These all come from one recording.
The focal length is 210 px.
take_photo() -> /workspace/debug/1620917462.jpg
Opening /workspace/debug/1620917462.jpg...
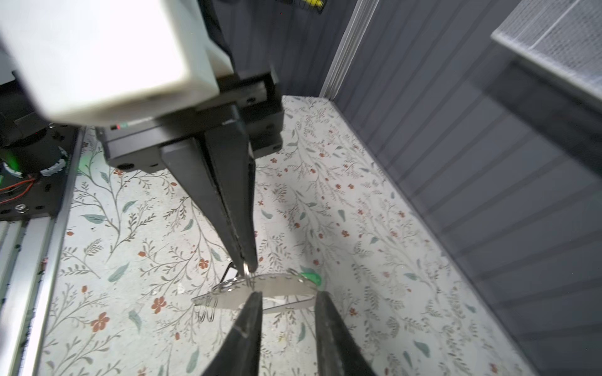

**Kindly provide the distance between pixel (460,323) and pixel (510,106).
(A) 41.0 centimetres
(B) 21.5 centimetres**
(A) 41.0 centimetres

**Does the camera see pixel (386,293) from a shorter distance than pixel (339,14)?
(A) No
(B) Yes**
(B) Yes

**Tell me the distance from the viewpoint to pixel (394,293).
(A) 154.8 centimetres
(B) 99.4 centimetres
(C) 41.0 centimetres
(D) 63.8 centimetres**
(C) 41.0 centimetres

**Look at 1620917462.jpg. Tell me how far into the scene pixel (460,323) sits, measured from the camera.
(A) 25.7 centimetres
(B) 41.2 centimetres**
(B) 41.2 centimetres

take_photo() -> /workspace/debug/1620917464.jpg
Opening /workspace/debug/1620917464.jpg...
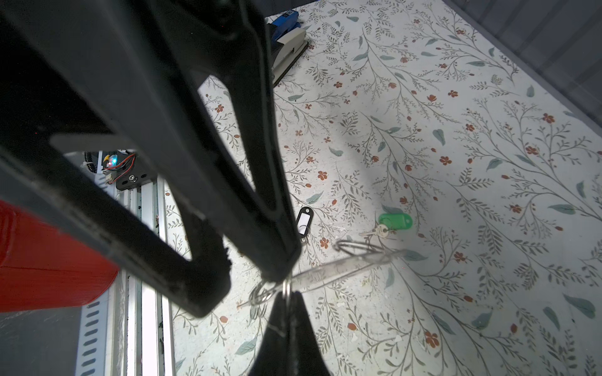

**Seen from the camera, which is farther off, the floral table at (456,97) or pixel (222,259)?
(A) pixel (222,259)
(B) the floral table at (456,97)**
(B) the floral table at (456,97)

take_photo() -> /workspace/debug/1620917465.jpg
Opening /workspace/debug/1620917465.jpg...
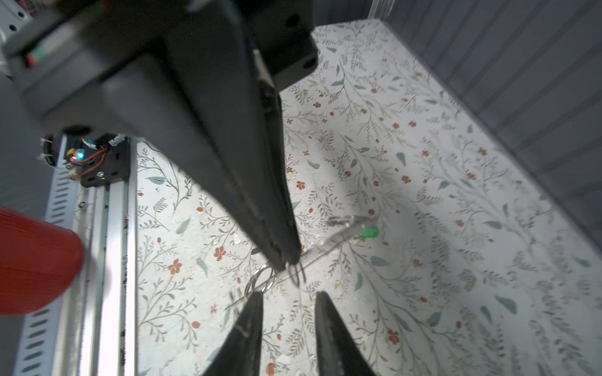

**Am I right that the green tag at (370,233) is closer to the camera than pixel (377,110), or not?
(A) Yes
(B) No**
(A) Yes

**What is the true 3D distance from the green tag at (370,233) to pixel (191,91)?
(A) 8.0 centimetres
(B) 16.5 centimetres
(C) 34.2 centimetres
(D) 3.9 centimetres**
(C) 34.2 centimetres

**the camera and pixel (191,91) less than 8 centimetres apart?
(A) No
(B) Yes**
(B) Yes

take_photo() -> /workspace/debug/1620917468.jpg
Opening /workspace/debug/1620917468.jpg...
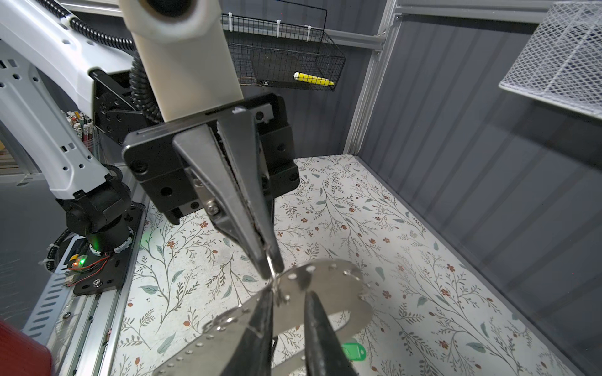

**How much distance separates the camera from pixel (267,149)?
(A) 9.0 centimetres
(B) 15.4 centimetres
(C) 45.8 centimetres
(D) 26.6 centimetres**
(B) 15.4 centimetres

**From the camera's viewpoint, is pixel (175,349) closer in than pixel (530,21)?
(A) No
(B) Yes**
(B) Yes

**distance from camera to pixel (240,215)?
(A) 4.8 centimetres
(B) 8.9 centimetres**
(B) 8.9 centimetres

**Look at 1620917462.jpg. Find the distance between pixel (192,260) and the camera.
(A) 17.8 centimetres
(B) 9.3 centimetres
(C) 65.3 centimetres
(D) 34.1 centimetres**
(D) 34.1 centimetres

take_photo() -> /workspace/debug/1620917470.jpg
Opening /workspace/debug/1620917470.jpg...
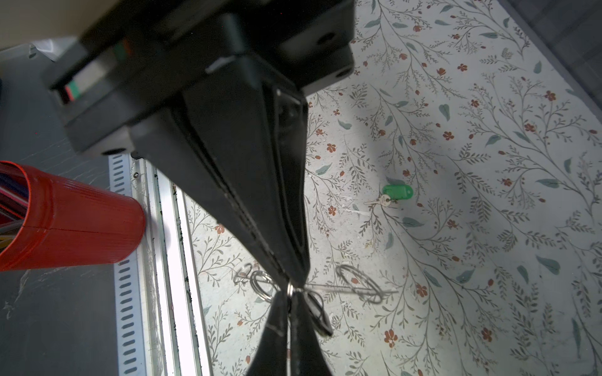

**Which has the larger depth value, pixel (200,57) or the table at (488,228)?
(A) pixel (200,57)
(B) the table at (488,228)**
(B) the table at (488,228)

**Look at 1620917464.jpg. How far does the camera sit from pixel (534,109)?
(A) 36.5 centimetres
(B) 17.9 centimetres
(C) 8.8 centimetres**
(A) 36.5 centimetres

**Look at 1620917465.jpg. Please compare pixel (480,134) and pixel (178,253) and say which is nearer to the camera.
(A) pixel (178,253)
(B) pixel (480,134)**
(A) pixel (178,253)

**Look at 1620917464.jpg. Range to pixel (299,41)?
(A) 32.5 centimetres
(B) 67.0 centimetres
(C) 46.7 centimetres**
(C) 46.7 centimetres

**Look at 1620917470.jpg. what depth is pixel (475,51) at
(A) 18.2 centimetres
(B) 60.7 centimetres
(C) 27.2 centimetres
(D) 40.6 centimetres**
(D) 40.6 centimetres

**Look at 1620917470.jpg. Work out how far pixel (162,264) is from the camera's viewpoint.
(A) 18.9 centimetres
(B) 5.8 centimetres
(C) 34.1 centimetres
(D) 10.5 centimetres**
(C) 34.1 centimetres

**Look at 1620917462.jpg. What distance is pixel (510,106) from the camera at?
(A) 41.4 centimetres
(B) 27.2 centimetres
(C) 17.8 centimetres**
(A) 41.4 centimetres

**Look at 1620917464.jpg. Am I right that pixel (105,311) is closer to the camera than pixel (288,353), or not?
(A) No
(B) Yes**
(A) No

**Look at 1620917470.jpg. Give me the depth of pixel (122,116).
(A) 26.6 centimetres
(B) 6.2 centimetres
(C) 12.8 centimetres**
(B) 6.2 centimetres

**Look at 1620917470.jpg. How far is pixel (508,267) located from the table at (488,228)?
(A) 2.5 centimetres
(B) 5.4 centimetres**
(B) 5.4 centimetres

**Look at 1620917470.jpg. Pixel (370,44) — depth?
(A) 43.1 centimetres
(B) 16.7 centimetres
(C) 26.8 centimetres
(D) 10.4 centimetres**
(A) 43.1 centimetres

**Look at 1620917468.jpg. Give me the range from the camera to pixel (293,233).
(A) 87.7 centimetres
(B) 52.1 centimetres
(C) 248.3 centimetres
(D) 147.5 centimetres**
(B) 52.1 centimetres

